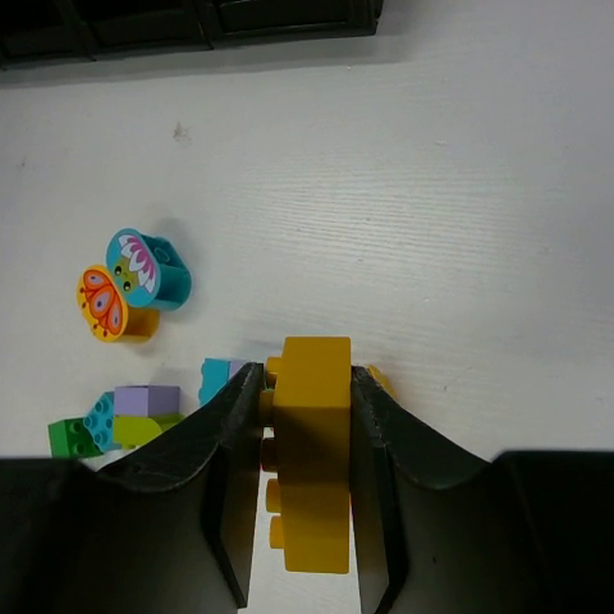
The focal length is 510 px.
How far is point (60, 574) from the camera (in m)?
0.038
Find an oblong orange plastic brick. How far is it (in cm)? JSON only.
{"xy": [315, 486], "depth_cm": 13.1}
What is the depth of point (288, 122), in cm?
34.2
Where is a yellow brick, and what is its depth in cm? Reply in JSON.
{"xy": [315, 448], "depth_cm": 12.6}
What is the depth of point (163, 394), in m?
0.346
